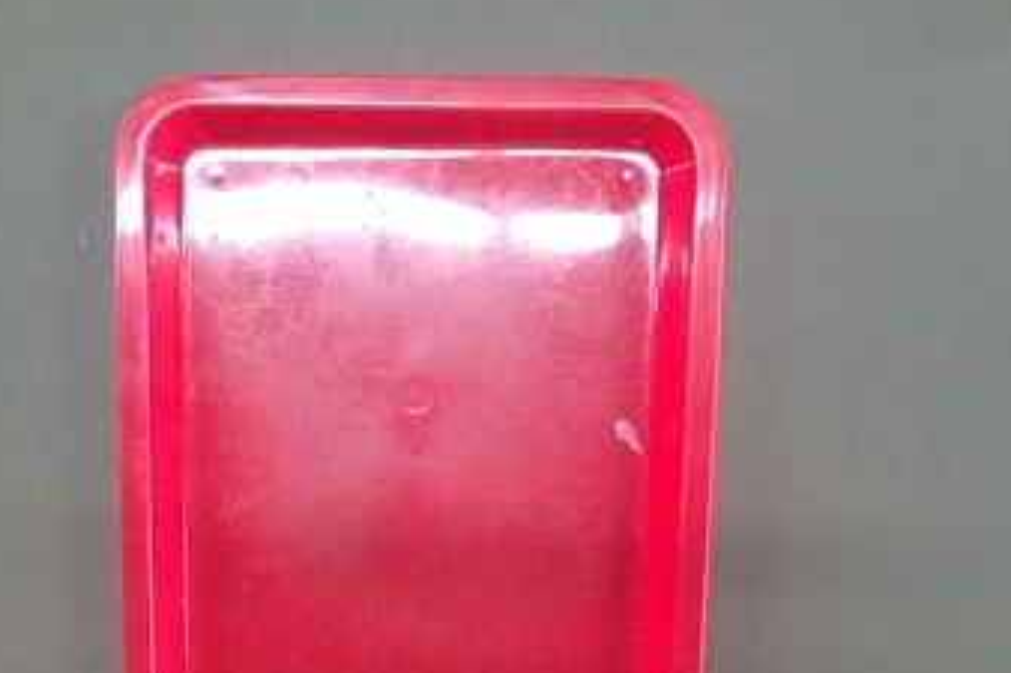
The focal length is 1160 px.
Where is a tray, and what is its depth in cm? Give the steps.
Location: (420, 306)
Edges: (121, 450), (713, 450)
Size in the image = 713 - 121 = 592 px
True size: about 26.5 cm
Depth = focal length * true size / size in the image = 1160 * 26.5 / 592 = 51.9 cm
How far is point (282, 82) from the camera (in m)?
0.497
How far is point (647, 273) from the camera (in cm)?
52.9
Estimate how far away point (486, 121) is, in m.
0.505
